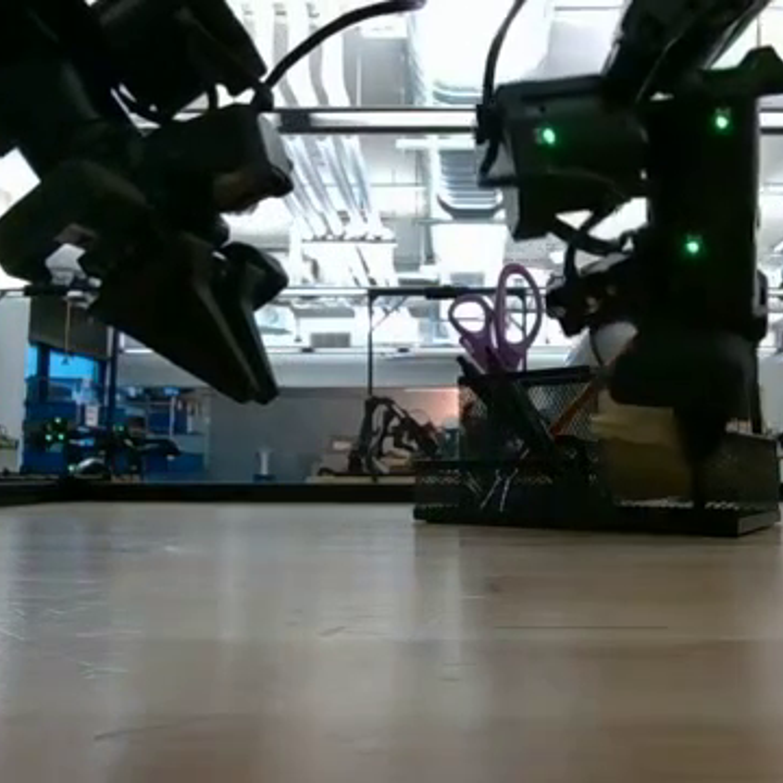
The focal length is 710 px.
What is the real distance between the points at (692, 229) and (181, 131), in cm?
25.2
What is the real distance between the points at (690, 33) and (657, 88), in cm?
4.2
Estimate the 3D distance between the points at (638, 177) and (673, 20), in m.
0.070
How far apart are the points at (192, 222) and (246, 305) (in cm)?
4.9
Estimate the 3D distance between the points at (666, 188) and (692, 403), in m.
0.113
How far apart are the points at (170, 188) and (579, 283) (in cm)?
20.6
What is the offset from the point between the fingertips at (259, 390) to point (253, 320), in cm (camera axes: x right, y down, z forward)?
-1.1, -3.7, 2.5
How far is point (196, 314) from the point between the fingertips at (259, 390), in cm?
4.7
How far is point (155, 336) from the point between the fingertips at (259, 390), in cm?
5.4
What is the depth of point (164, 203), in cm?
33.7
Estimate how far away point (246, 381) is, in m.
0.336
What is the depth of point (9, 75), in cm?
35.0
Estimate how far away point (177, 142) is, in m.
0.339
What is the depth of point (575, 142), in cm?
33.0
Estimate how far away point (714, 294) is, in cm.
36.0
